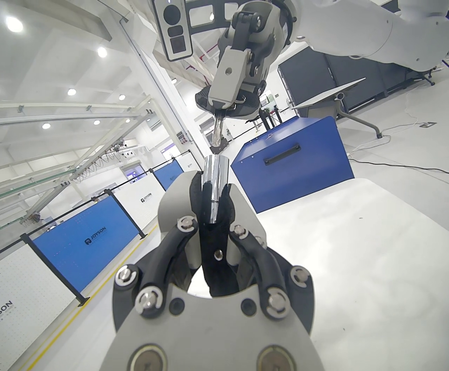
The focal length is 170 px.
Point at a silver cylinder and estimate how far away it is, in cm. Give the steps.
Location: (215, 164)
Endpoints: (212, 223), (217, 155)
Size in pixels = √((217 − 212)² + (223 − 155)²) = 68 px
True size ≈ 5.0 cm
Depth = focal length × true size / size in pixels = 170 × 5.0 / 68 = 12.5 cm
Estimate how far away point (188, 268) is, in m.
0.087
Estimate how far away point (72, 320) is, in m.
1.958
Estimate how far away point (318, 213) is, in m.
0.496
